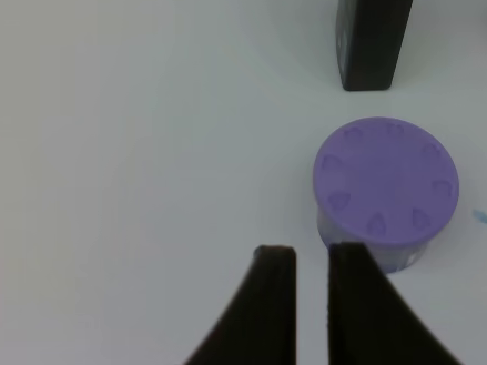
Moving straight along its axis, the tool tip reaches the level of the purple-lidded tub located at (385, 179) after 8.1 in.
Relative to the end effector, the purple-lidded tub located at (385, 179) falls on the right.
